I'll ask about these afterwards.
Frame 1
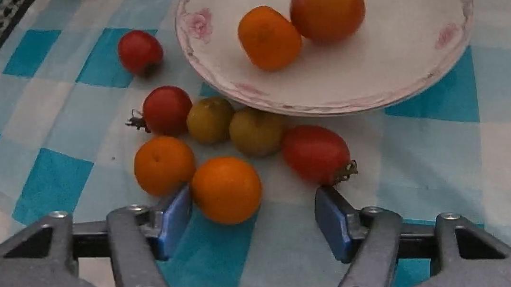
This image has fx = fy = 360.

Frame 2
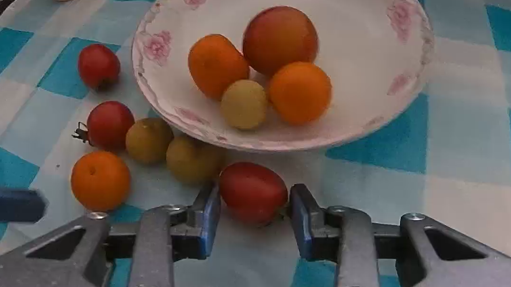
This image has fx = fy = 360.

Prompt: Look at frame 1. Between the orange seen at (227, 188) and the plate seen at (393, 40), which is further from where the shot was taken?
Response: The plate is more distant.

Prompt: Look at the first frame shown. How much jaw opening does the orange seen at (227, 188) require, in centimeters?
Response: 2.7 centimetres

